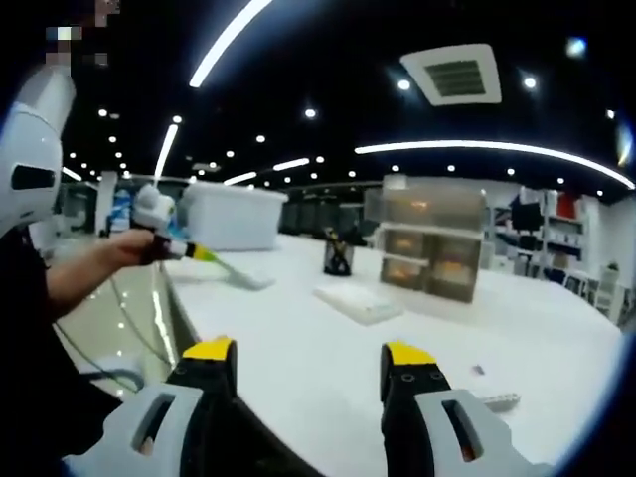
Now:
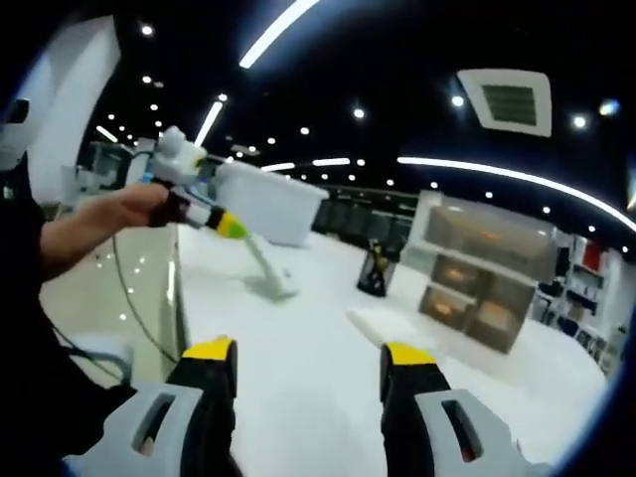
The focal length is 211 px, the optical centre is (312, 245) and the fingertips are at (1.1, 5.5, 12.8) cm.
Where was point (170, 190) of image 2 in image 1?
[154, 233]
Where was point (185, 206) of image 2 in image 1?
[167, 243]
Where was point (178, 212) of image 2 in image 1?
[162, 249]
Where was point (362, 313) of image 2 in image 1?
[328, 291]
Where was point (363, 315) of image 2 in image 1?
[329, 293]
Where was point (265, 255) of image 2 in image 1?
[237, 268]
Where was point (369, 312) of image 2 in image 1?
[334, 289]
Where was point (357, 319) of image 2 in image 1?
[324, 296]
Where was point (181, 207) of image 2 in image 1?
[164, 244]
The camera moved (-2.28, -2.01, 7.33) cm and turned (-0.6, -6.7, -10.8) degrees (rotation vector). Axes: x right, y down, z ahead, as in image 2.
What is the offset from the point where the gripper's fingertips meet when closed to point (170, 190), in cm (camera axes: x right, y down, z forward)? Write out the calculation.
Match in image 1: (154, 233)
Lens distortion: too large to triangulate
Estimated depth: about 23.7 cm
Right of the camera: about -19.6 cm
Down from the camera: about -7.6 cm
From the fingertips = (right, down, depth) - fingertips = (-19.6, -7.6, 23.7) - (1.1, 5.5, 12.8) = (-20.7, -13.1, 10.9) cm
Between the fingers? no
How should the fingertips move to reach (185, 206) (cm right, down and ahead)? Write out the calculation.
Match in image 1: (167, 243)
Lens distortion: too large to triangulate
Estimated depth: about 24.8 cm
Right of the camera: about -17.3 cm
Down from the camera: about -5.4 cm
From the fingertips = (right, down, depth) - fingertips = (-17.3, -5.4, 24.8) - (1.1, 5.5, 12.8) = (-18.4, -10.9, 12.0) cm
Between the fingers? no
